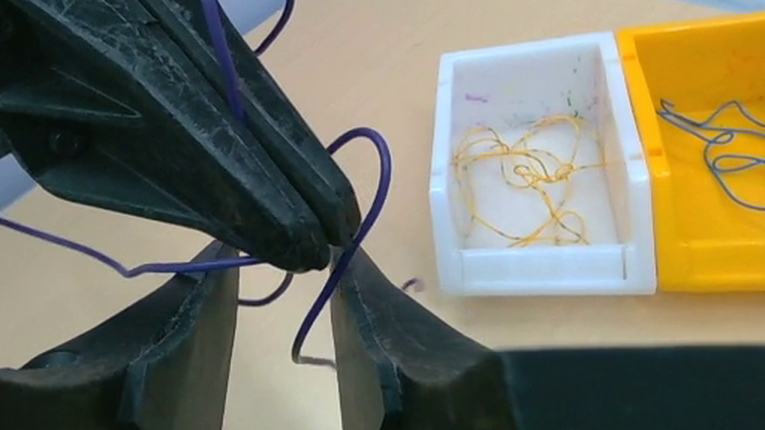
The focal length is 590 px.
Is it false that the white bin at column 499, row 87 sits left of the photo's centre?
yes
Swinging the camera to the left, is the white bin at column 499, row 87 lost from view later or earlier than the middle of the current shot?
earlier
